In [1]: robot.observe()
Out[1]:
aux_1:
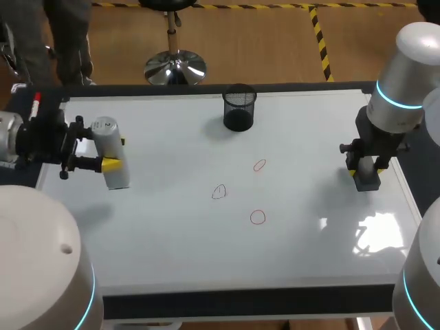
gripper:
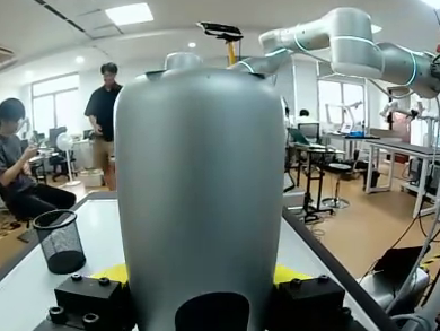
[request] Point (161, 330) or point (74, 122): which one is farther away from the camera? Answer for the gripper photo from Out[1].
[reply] Point (74, 122).
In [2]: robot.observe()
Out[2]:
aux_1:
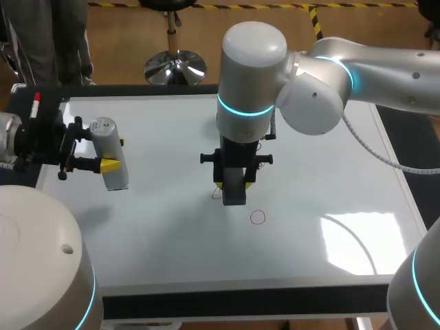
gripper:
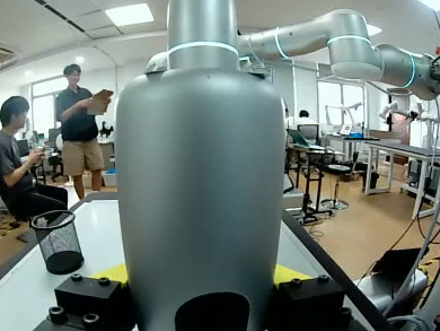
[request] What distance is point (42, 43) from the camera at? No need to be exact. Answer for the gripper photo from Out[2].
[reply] 2.8 m.
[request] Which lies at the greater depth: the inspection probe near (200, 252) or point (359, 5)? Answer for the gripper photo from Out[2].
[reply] Point (359, 5).
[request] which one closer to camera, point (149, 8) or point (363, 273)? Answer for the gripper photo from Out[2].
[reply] Point (363, 273).
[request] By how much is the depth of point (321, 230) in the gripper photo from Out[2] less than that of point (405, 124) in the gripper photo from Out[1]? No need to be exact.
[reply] 2.5 m.
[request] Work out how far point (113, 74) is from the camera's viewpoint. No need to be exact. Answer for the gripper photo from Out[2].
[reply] 4.9 m.
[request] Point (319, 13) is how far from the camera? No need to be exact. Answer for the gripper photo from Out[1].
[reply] 2.8 m.
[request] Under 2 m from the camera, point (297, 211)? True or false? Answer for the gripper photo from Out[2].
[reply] False.
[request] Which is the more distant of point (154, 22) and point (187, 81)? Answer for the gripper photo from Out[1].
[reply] Point (154, 22).
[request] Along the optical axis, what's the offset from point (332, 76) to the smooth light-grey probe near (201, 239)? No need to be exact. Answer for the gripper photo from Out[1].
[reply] -4.9 m.
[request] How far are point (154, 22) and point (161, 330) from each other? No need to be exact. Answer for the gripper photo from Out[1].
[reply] 4.0 m.
